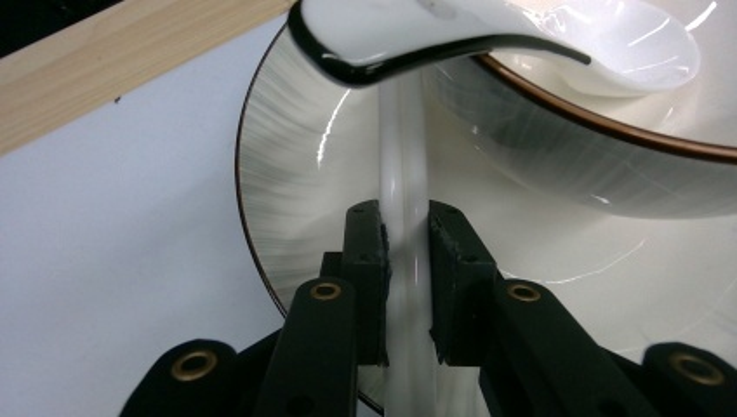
The scene depth at the surface at x=87, y=228 is 150 millimetres.
The scene depth at the surface at x=40, y=40 is 223 millimetres.
The scene depth at the surface at x=371, y=167 is 136 millimetres.
The scene depth at the surface at x=350, y=162 is 136 millimetres.
The scene depth at the surface at x=586, y=226 is 118 millimetres.
The scene depth at the surface at x=165, y=143 is 160 millimetres.
The surface at x=586, y=226 lies at a distance from the surface at x=371, y=167 of about 73 millimetres.
The surface at x=633, y=280 has a depth from the camera of 111 millimetres.
